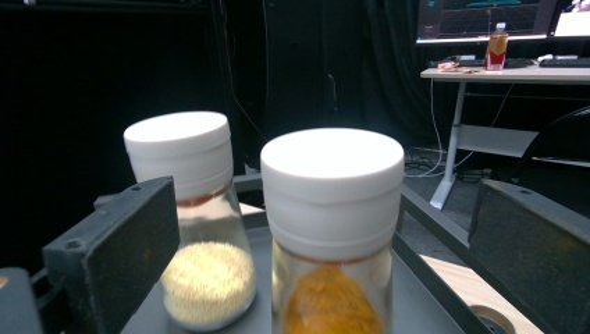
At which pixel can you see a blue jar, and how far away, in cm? I don't see any blue jar in this image.
depth of the surface at (213, 157)
Reply in plain English. The surface at (213, 157) sits 16.1 cm from the camera.
